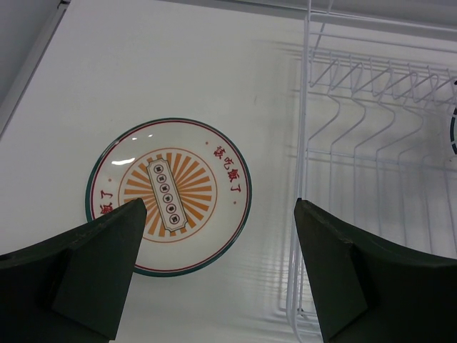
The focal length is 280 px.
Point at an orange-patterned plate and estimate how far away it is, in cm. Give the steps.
Position in the image: (188, 171)
Edges: (119, 137), (225, 251)
Span in pixels = sqrt((225 - 119)^2 + (251 - 137)^2) = 156 px
Actual span ≈ 20.0 cm
Depth = focal length * actual span / span in pixels = 280 * 20.0 / 156 = 35.9 cm
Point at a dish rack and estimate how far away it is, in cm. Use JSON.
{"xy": [376, 161], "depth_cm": 38.8}
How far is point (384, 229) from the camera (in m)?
0.353
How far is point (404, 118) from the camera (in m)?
0.419
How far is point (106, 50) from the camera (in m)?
0.446
